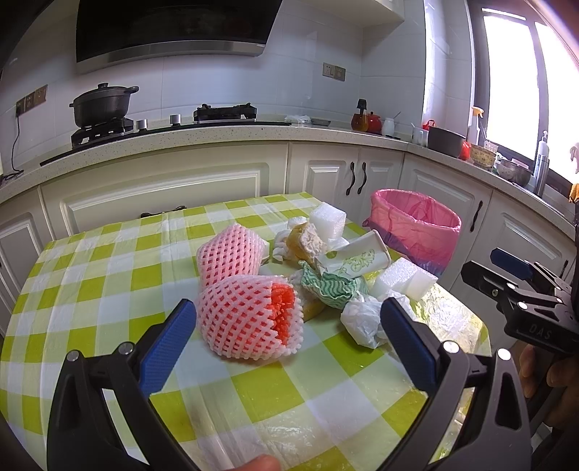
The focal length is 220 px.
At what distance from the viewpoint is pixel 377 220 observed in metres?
0.48

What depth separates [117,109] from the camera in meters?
0.48

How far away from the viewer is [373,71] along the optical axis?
1.06 m

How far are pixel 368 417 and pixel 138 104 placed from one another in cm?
124.6

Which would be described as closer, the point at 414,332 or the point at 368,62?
the point at 414,332

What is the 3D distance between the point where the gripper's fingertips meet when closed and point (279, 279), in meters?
0.07

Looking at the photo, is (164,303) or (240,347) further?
(164,303)

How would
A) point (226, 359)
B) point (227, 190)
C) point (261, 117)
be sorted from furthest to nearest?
point (261, 117) > point (227, 190) > point (226, 359)

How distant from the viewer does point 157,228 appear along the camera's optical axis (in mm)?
438

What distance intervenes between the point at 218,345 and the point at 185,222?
352 mm

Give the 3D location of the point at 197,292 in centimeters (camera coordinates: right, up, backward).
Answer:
(-12.9, -7.7, -29.4)

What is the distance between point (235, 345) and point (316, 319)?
121 millimetres

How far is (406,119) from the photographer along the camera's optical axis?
3.235 ft

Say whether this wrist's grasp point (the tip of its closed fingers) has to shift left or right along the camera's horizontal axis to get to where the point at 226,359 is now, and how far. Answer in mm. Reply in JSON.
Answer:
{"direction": "left", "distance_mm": 67}

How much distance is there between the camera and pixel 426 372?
0.06 m

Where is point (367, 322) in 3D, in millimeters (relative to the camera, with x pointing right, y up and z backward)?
(84, -88, -214)

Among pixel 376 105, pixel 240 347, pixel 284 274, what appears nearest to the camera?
pixel 240 347

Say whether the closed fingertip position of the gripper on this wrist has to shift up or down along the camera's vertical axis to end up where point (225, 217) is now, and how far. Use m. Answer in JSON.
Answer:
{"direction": "up", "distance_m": 0.082}

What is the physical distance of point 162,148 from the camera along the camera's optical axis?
0.42 meters

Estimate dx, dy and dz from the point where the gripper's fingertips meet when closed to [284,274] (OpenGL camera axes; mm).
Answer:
(-6, -20, -216)

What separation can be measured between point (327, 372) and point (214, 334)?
12.6 centimetres

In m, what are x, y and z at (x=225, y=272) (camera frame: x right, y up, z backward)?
(-0.072, -0.038, -0.245)

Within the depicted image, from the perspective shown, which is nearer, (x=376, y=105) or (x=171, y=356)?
(x=171, y=356)

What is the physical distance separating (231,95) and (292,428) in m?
1.21

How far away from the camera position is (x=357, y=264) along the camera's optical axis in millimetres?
280

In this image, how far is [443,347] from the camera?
6.4 cm

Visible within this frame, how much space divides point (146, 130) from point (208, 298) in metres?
0.52
